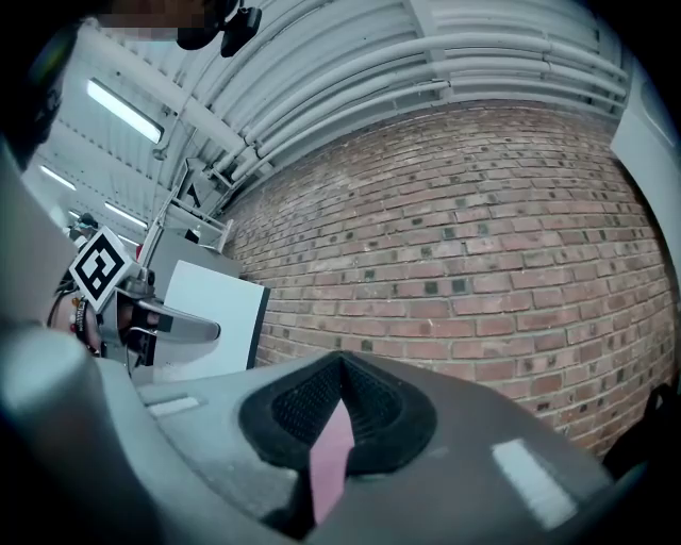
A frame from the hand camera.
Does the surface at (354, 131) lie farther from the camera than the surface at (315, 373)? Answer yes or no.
Yes
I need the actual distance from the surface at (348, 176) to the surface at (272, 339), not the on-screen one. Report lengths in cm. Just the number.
91.0
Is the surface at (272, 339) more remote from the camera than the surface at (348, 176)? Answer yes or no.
No
